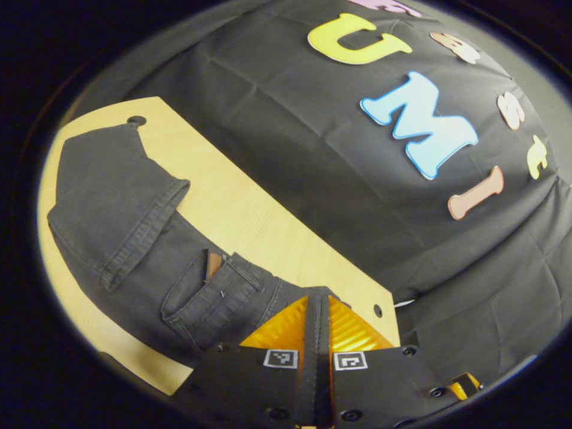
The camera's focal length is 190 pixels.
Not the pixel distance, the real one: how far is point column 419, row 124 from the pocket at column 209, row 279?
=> 714 mm
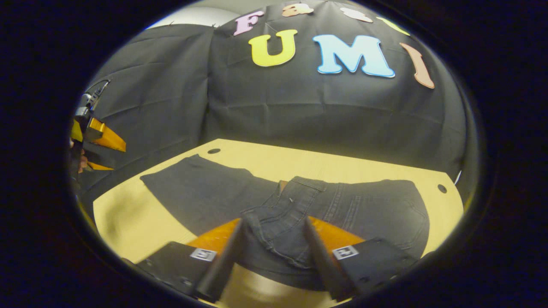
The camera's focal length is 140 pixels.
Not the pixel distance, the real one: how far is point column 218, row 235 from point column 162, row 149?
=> 1184 mm
